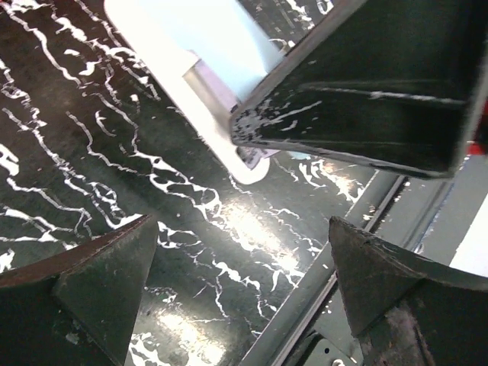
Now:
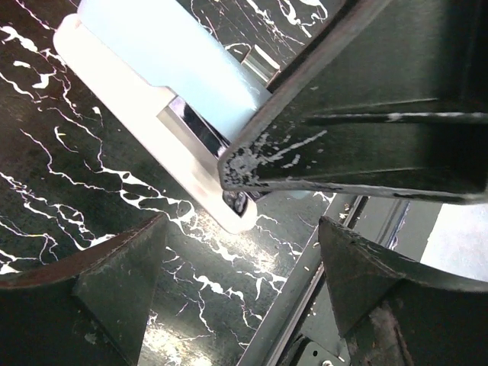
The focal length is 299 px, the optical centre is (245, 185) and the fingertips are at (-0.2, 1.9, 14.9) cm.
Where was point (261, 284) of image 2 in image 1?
[278, 277]
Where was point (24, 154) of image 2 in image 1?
[68, 134]
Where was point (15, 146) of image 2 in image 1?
[61, 126]
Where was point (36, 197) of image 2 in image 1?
[76, 174]
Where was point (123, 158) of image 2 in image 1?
[155, 144]
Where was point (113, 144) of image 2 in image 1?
[147, 130]
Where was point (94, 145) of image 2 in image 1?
[130, 130]
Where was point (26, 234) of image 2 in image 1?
[65, 207]
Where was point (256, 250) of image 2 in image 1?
[276, 243]
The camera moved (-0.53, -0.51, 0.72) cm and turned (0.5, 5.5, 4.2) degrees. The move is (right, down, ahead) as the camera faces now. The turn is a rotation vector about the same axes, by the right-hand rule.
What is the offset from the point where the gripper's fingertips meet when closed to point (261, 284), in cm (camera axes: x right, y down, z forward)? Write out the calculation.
Match in image 1: (278, 277)
Lens distortion: small
With the camera's turn undone = (278, 277) rotated by (-0.5, -5.5, -4.2) degrees = (256, 278)
Parallax in y = 278 − 284 = -6 px, too small to triangulate
Estimated depth ≈ 31.5 cm
Right of the camera = (x − centre x) × depth / focal length = (261 − 245) × 31.5 / 299 = 1.7 cm
Down from the camera = (y − centre y) × depth / focal length = (284 − 185) × 31.5 / 299 = 10.4 cm
From the fingertips = (right, down, depth) − fingertips = (1.7, 10.4, 31.5) − (-0.2, 1.9, 14.9) = (1.9, 8.5, 16.6) cm
If I closed now, would that point be between the fingertips? no
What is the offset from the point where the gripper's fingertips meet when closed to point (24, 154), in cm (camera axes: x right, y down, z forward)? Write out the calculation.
Match in image 1: (68, 134)
Lens distortion: small
With the camera's turn undone = (68, 134) rotated by (-0.5, -5.5, -4.2) degrees = (24, 148)
Parallax in y = 148 − 154 = -6 px, too small to triangulate
Estimated depth ≈ 24.6 cm
Right of the camera ≈ -18.4 cm
Down from the camera ≈ -2.6 cm
From the fingertips = (right, down, depth) − fingertips = (-18.4, -2.6, 24.6) − (-0.2, 1.9, 14.9) = (-18.2, -4.5, 9.7) cm
If I closed now, would that point be between the fingertips? no
